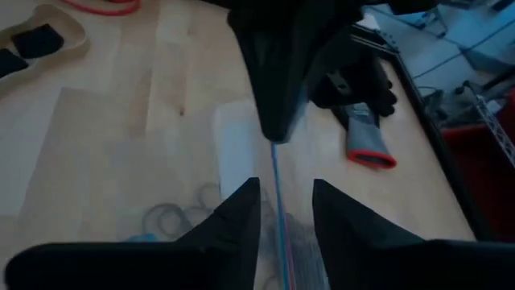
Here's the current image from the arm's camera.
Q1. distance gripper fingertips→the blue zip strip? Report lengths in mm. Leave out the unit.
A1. 236

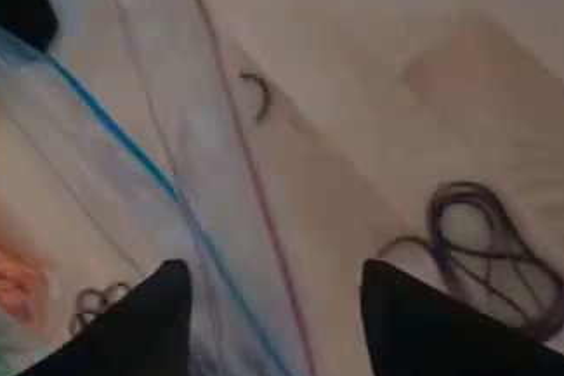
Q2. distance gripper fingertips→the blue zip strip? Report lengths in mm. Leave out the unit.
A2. 276

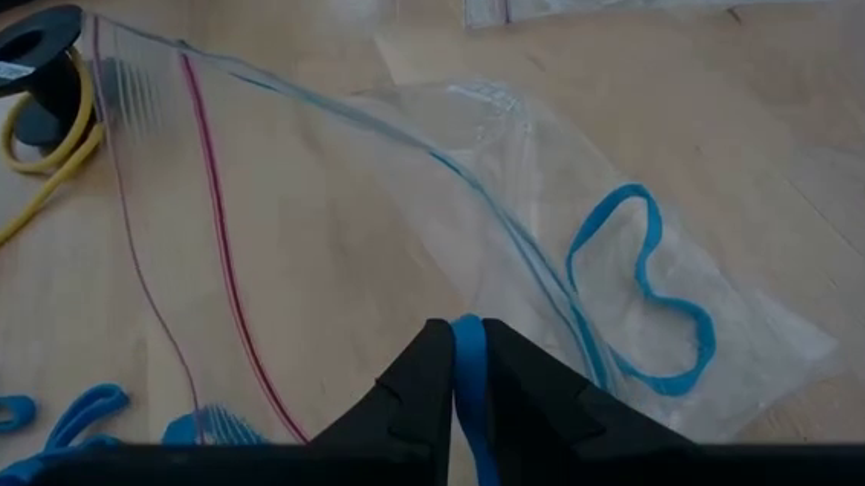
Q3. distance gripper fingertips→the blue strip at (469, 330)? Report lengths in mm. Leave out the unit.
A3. 10

